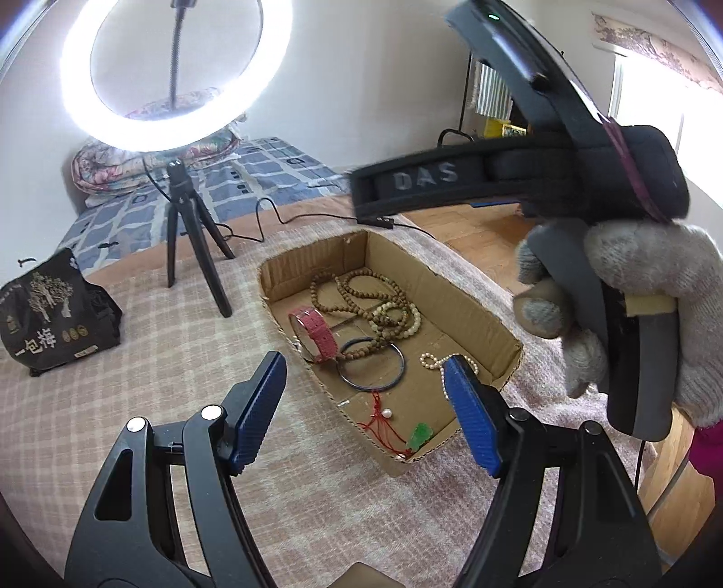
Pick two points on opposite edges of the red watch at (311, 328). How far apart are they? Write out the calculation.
Actual size ≈ 5.4 cm
Endpoints: (303, 307), (324, 360)
Size in the image = sqrt((324 - 303)^2 + (360 - 307)^2) = 57 px
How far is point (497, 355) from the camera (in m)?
0.258
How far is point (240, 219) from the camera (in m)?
0.517
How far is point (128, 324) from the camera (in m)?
0.286
